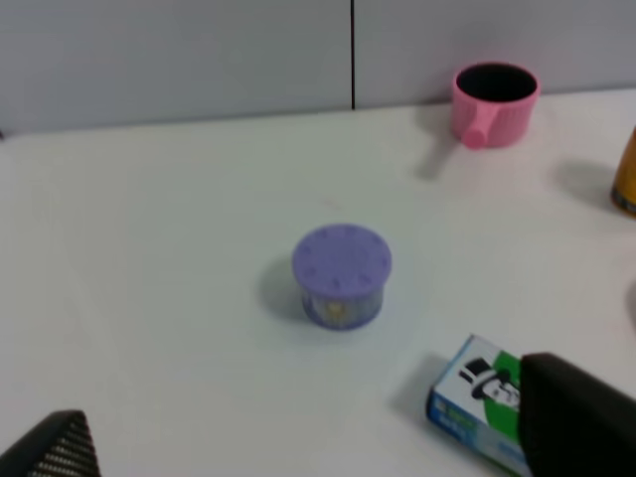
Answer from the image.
1. is point (363, 345) behind point (536, 168) depth-wise
Answer in JSON.
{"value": false}
2. is the purple jar at pixel (342, 275) behind point (288, 77) depth-wise
Answer in JSON.
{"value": false}
3. is point (131, 155) behind point (315, 270) depth-wise
Answer in JSON.
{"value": true}
4. is point (30, 153) behind point (512, 377) depth-wise
Answer in JSON.
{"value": true}
5. Calculate the distance from the purple jar at pixel (342, 275) to point (512, 377). In cm, please. Answer in JSON.
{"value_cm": 13.8}
6. Using depth, how far is point (131, 155) from point (536, 168)? In cm, please. Answer in JSON.
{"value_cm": 44.8}
